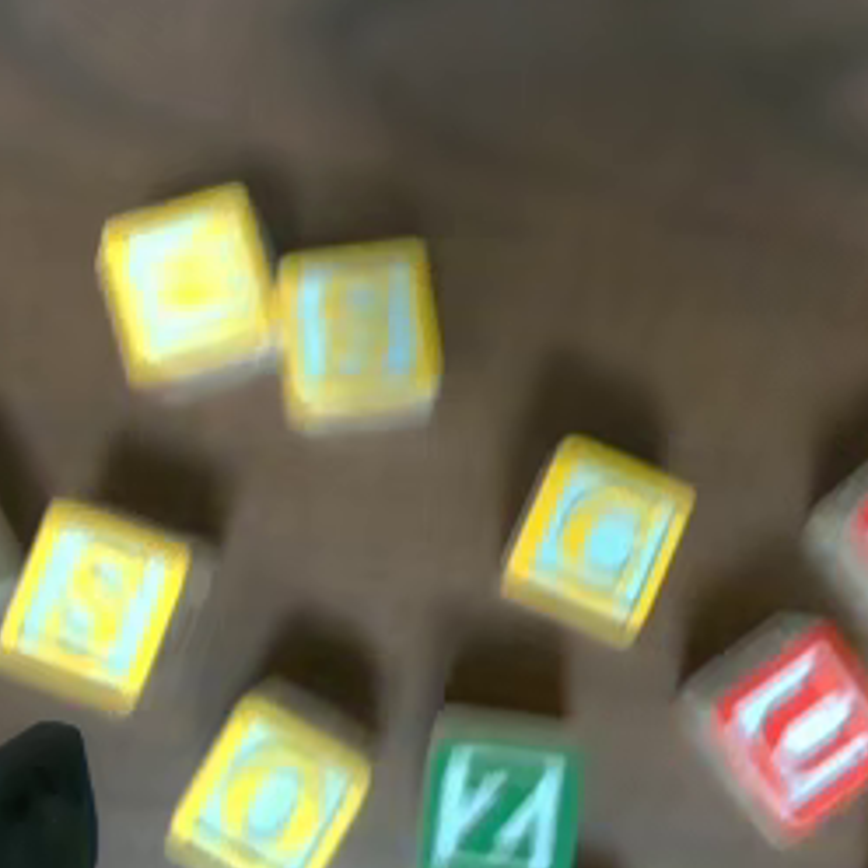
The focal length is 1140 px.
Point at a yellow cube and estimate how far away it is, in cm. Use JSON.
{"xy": [607, 516], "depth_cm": 22.7}
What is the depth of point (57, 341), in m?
0.26
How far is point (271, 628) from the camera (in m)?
0.25
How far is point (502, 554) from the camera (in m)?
0.26
